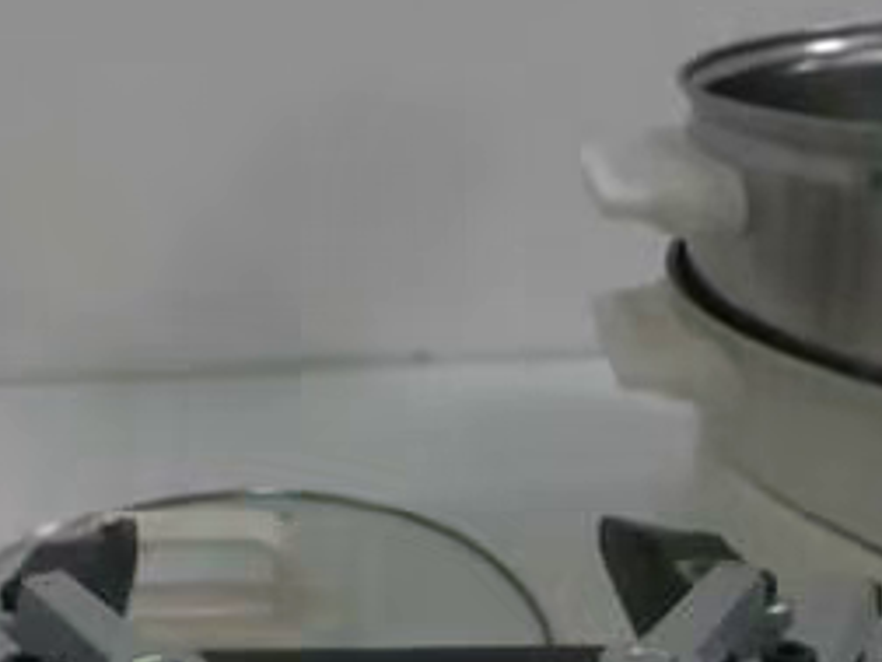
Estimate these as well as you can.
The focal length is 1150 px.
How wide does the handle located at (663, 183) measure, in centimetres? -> Roughly 4.8 cm
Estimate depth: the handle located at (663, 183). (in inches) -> Roughly 14.6 in
